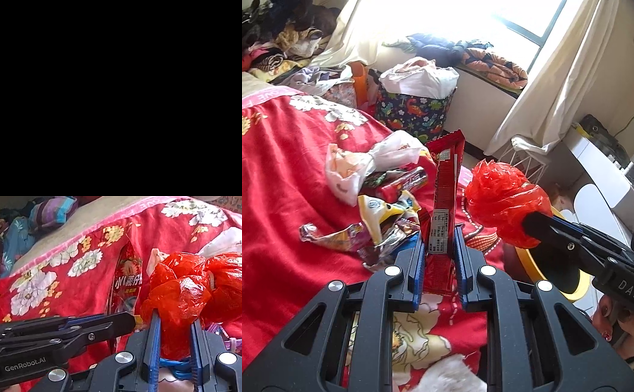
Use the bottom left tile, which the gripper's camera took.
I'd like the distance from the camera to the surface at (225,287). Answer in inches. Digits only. 5.0
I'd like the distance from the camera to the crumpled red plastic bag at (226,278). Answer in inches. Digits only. 5.0
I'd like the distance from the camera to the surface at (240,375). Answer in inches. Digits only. 2.5
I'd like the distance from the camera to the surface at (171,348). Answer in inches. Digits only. 4.6
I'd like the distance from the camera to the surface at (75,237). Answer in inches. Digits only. 32.9
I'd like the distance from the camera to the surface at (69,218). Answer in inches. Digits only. 51.5
